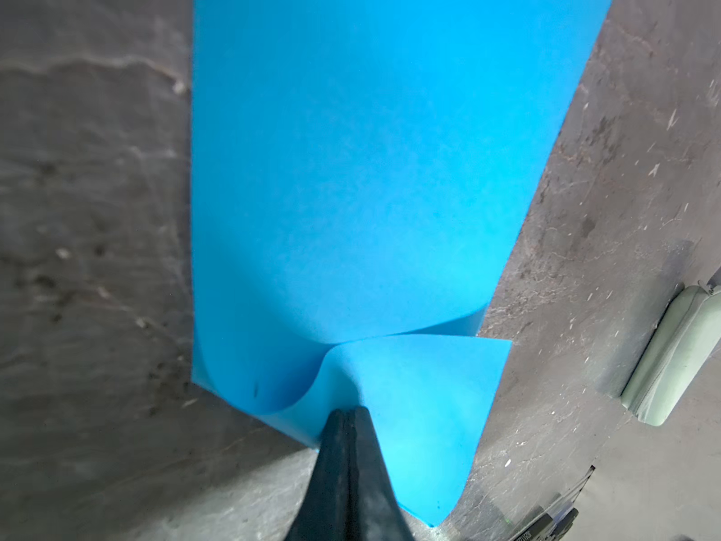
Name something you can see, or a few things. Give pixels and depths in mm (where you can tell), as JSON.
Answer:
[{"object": "pale green pouch", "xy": [680, 356], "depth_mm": 366}, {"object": "paper", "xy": [362, 187]}]

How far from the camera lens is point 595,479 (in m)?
0.61

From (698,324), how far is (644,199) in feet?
0.93

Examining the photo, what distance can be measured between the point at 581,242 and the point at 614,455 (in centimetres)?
65.9

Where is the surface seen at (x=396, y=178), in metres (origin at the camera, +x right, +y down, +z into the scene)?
(0.008, -0.021, 0.071)

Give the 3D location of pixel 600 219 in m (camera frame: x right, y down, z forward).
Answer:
(0.118, -0.024, 0.153)

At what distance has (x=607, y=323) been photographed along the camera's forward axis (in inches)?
9.45

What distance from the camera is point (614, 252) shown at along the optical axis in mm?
185

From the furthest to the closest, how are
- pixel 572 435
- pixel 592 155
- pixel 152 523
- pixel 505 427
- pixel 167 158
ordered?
pixel 572 435 → pixel 505 427 → pixel 592 155 → pixel 152 523 → pixel 167 158

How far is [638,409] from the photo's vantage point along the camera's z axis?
0.41m

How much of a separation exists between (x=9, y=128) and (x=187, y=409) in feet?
0.18

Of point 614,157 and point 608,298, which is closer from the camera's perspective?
point 614,157

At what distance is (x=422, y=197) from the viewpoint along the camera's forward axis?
3.05 inches

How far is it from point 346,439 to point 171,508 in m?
0.04

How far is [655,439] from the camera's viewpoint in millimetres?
555

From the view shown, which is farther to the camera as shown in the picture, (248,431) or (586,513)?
(586,513)

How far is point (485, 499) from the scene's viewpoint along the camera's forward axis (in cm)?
24.0

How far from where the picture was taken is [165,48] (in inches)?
1.60
